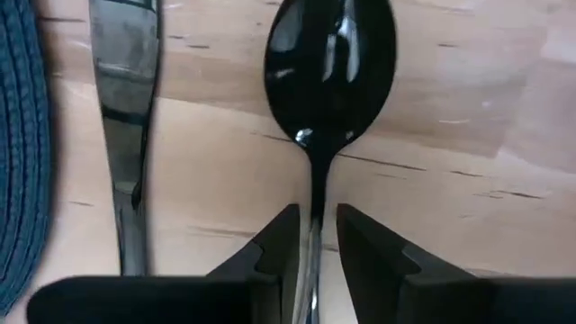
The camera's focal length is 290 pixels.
[request] Alignment to the spoon at pixel (x=328, y=82), two components please: lateral and vertical. Roughly is fine. Tell me briefly.
[reply] Roughly 0 inches to the right and 2 inches up.
[request] How far away does the spoon at pixel (x=328, y=82) sit from the point where this was shot? Roughly is fine. Tell me briefly.
[reply] The depth is 4 inches.
[request] Tell me how far into the scene the knife at pixel (x=127, y=108) sits, measured from the camera. Roughly is fine. Tell me briefly.
[reply] Its depth is about 4 inches.
[request] Can you confirm the jaws are lined up with the knife at pixel (x=127, y=108) to within 2 inches? Reply YES or NO.
[reply] NO
